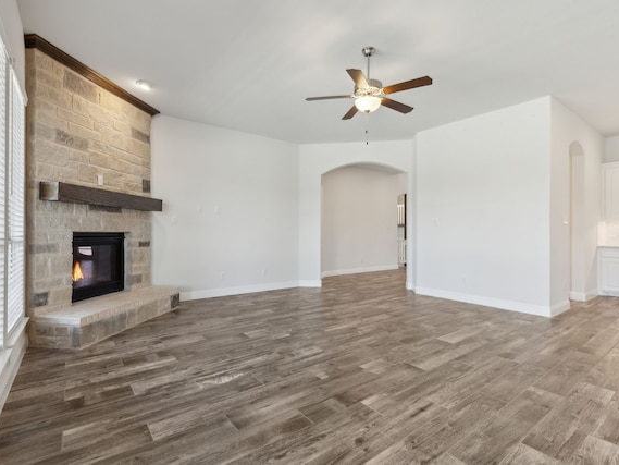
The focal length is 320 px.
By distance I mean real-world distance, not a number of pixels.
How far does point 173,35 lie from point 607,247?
7.44 m

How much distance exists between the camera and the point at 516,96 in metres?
4.23

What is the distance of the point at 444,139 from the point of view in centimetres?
545

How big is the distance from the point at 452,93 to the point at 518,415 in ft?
12.0

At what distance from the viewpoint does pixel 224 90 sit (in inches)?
160

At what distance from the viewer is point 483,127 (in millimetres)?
4907

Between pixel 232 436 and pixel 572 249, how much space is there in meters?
6.27

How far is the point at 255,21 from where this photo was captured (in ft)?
8.87

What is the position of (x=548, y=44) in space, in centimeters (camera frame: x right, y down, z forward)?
(228, -179, 301)

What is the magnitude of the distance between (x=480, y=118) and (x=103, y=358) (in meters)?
5.79

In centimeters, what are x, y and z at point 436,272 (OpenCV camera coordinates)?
(228, 72, 564)

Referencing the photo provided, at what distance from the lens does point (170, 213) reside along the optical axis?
5.04 metres

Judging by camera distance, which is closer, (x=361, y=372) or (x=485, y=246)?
(x=361, y=372)

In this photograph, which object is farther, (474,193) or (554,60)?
(474,193)

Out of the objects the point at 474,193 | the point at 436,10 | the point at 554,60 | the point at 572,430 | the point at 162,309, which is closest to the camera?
the point at 572,430

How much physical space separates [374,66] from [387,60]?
0.17 m

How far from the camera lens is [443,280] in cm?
554

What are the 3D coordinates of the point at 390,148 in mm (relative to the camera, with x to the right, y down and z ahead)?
(1627, -1693, 6370)

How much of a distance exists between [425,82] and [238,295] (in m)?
4.37

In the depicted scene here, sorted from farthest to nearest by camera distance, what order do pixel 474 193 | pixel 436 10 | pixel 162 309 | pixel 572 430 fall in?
pixel 474 193 > pixel 162 309 > pixel 436 10 > pixel 572 430

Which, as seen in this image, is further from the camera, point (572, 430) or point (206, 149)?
point (206, 149)

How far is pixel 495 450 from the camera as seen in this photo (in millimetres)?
1701

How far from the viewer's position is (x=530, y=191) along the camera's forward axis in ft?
14.6
